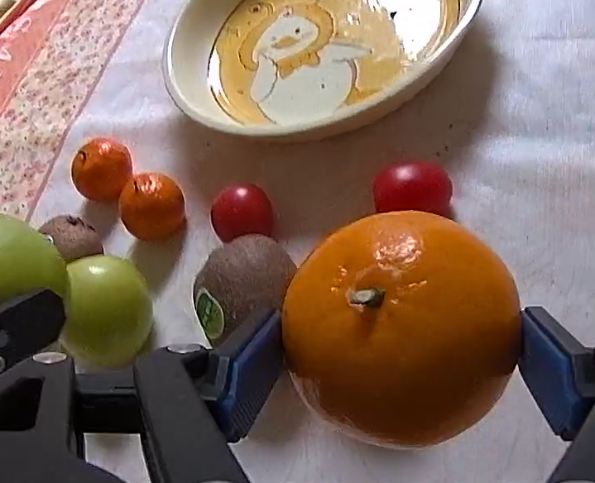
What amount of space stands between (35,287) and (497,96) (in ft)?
0.777

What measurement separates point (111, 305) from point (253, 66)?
0.175m

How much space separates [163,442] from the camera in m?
0.076

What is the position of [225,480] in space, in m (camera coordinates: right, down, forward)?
(-0.009, 0.028, 0.067)

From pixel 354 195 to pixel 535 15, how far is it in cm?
14.9

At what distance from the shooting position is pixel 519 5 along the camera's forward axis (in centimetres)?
32.3

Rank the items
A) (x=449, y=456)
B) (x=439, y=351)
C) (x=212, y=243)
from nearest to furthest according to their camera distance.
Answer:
(x=439, y=351), (x=449, y=456), (x=212, y=243)

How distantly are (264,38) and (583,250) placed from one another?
0.239m

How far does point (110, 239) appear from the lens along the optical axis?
360 mm

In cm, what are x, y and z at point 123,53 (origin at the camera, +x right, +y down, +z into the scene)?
(-13.8, -14.1, 45.0)

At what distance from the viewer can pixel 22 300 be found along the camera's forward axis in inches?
6.97

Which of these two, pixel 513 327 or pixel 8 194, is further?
pixel 8 194

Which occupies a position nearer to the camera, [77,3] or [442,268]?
[442,268]

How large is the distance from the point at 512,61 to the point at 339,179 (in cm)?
11.3

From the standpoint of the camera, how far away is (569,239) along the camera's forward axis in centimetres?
25.1

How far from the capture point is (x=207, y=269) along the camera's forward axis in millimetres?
271

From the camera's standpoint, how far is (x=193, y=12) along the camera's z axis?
38.6 cm

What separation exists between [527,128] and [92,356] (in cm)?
24.2

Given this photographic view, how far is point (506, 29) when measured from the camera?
1.043 ft

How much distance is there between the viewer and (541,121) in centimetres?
28.3

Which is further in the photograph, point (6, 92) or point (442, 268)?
point (6, 92)

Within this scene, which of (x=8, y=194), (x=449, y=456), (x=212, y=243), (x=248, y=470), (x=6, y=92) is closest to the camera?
(x=449, y=456)

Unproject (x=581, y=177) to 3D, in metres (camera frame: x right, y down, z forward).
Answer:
(0.130, -0.028, 0.262)
